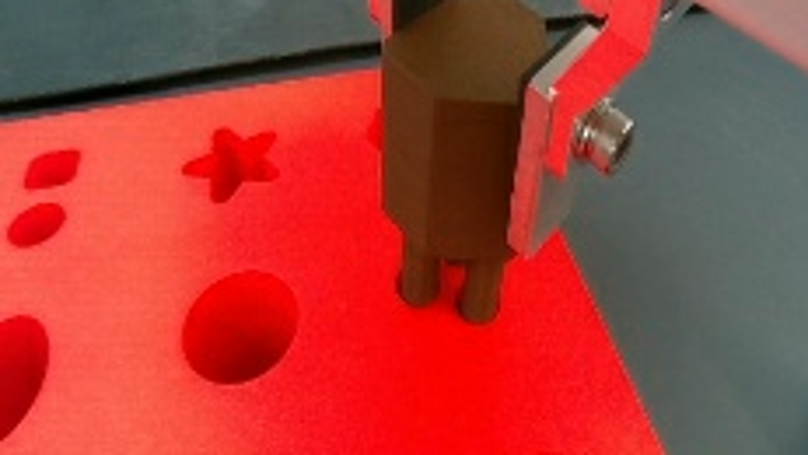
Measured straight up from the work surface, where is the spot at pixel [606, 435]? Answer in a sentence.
Its height is 4.9 cm.
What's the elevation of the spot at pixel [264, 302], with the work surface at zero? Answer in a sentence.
It's 3.6 cm up.
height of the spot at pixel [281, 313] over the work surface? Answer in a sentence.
Its height is 3.5 cm.
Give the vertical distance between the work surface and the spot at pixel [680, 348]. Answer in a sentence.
Its height is 0.0 cm.
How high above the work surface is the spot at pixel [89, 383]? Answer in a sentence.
Its height is 4.6 cm.
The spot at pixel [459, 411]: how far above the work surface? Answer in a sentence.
It's 4.8 cm up.
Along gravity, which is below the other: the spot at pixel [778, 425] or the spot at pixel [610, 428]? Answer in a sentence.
The spot at pixel [778, 425] is lower.
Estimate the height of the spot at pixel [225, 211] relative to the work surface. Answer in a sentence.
Its height is 4.6 cm.
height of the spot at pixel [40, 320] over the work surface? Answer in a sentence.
It's 4.5 cm up.
